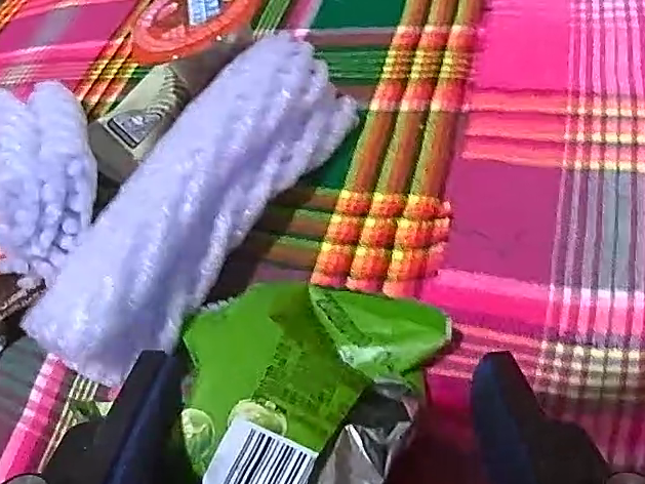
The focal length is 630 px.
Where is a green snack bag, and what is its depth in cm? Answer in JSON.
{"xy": [299, 406], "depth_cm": 10.5}
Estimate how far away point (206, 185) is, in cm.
15.4
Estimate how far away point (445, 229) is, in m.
0.16
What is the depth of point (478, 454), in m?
0.13
